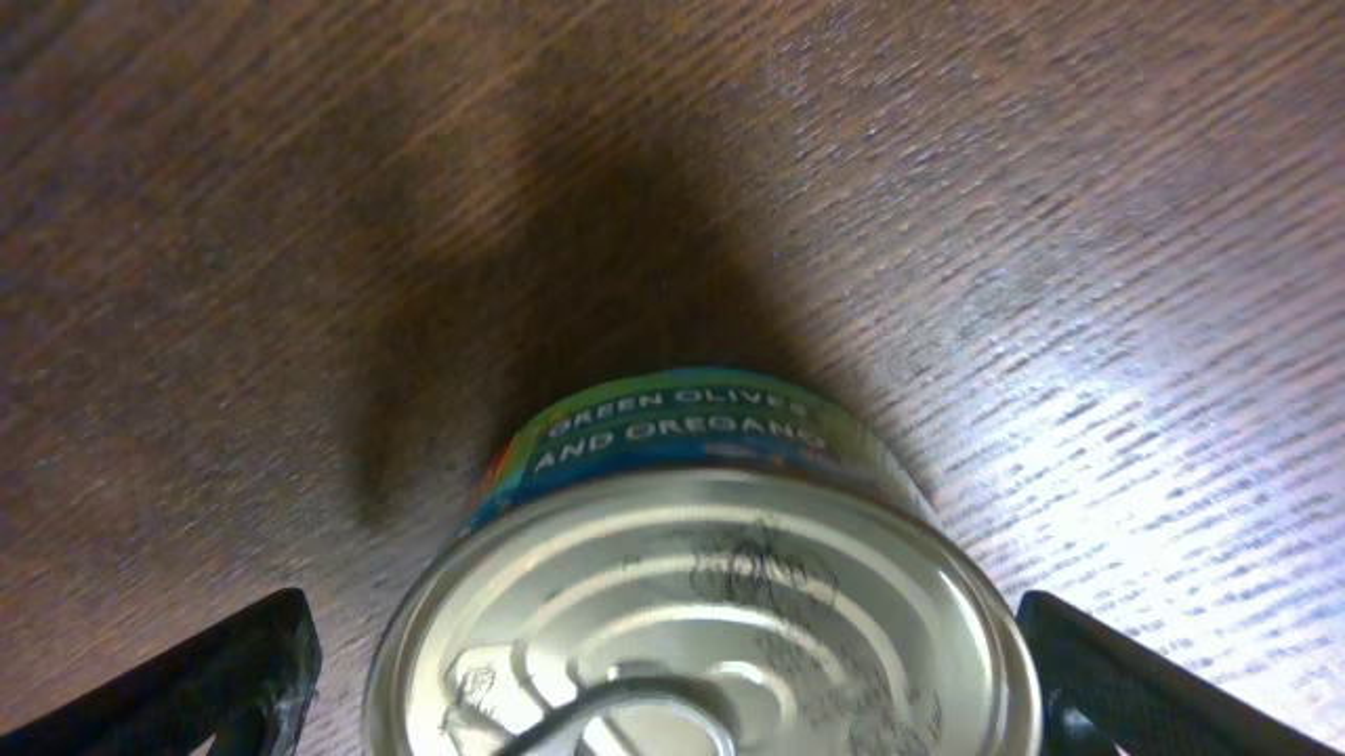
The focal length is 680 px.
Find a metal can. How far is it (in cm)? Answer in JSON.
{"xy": [721, 555], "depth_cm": 7.0}
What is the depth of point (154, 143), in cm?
8.5
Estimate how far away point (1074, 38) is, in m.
0.083
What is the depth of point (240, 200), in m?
0.088
